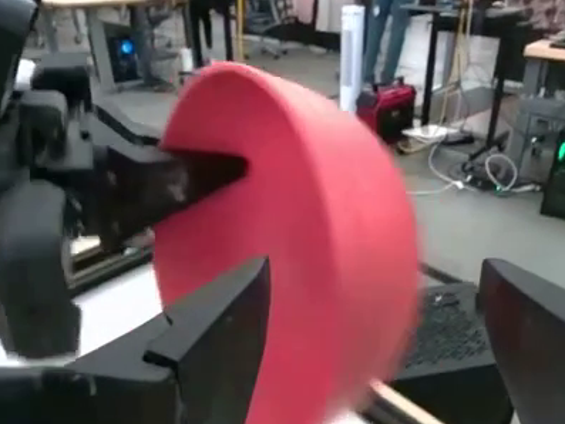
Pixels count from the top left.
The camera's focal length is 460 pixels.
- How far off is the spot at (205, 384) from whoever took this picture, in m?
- 0.071 meters
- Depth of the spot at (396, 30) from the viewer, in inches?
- 120.8 inches
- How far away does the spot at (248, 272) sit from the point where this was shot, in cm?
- 9.7 centimeters
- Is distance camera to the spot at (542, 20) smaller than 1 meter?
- no
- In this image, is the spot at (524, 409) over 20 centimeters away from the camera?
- no
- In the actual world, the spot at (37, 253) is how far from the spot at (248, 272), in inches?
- 4.6 inches
